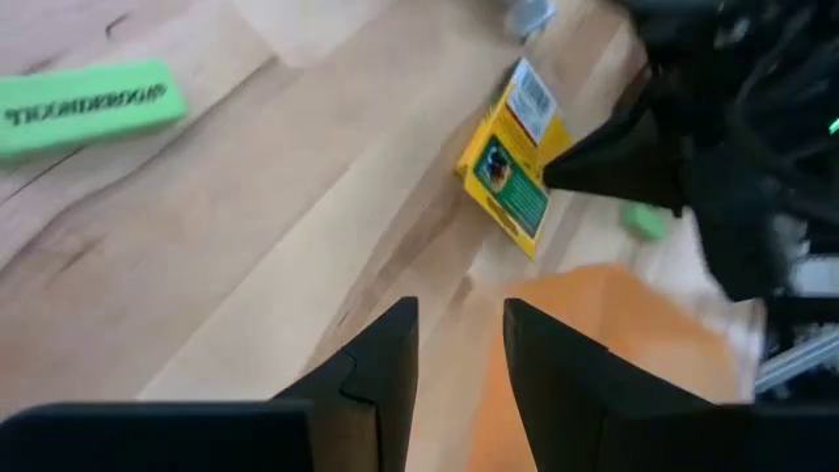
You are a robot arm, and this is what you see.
The axial distance from the jaws to the yellow-and-green cardboard crayon box at (522, 137) is 180 millimeters.
Measured from the fingertips, the green eraser at (68, 106) is 136 millimeters away.
The lateral offset of the yellow-and-green cardboard crayon box at (522, 137) from the gripper fingertips is 52 millimeters to the right.
Per the wrist feed, pointing the jaws at the yellow-and-green cardboard crayon box at (522, 137) needs a move up.
